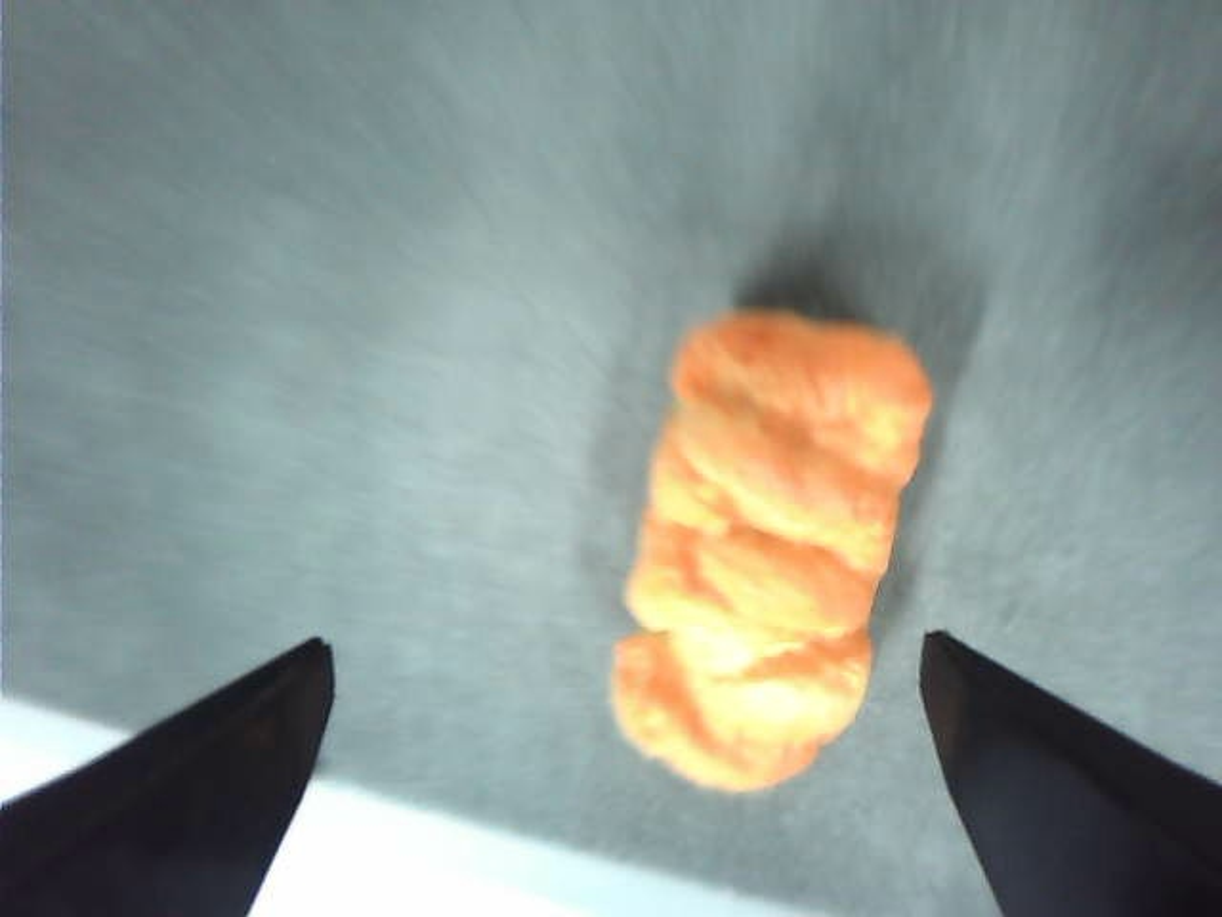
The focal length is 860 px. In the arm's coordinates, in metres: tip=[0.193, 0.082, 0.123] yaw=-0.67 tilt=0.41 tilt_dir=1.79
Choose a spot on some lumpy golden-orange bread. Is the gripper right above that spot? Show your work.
Lumpy golden-orange bread: at (787, 453)
Going straight down, the gripper lands at: (727, 562)
Error right in the image ~ 0.012 m
Error up in the image ~ 0.024 m
Image right, in the arm's axes = (cos(yaw), sin(yaw)) = (cos(-0.67), sin(-0.67)) = (0.784, -0.621)
Image up, in the arm's axes = (-sin(yaw), cos(yaw)) = (0.621, 0.784)
Move = error right * image right + error up * image up = 0.012 * (0.784, -0.621) + 0.024 * (0.621, 0.784) = (0.024, 0.011) m
New position = tip + move = (0.193, 0.082) + (0.024, 0.011) = (0.217, 0.093) m
Length of the move = sqrt(0.024**2 + 0.011**2) = 0.026 m
Lined up (within 0.02 m)? 0.026 >= 0.02, so no
